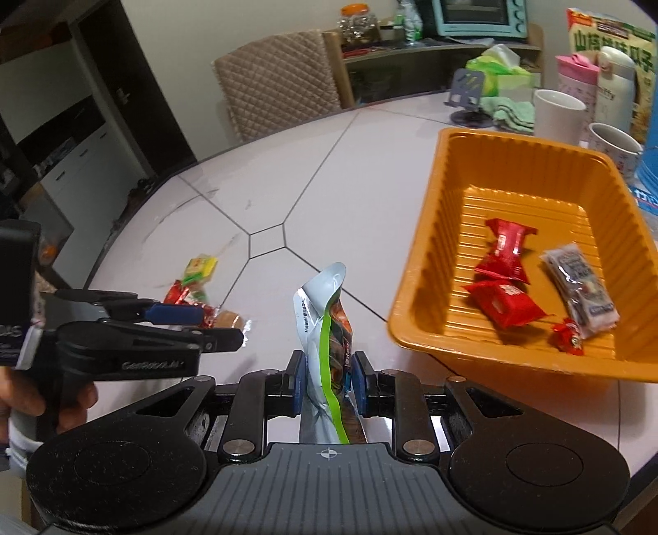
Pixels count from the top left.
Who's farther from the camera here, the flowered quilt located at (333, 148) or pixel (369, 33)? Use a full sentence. I can't answer that: there isn't a flowered quilt in the photo.
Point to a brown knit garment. I can't answer that: there isn't a brown knit garment in the photo.
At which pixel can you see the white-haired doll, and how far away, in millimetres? I can't answer that: there isn't a white-haired doll in the photo.
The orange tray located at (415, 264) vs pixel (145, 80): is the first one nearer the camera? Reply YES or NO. YES
